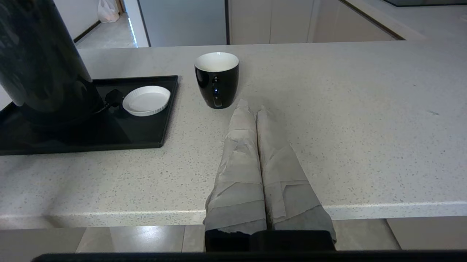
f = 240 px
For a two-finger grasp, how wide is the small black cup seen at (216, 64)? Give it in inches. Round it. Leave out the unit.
3
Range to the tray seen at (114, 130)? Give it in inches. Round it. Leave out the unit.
18
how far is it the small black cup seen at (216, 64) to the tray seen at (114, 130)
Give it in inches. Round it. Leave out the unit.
10
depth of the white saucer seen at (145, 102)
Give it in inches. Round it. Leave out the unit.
20
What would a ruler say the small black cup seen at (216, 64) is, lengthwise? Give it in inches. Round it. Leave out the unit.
5
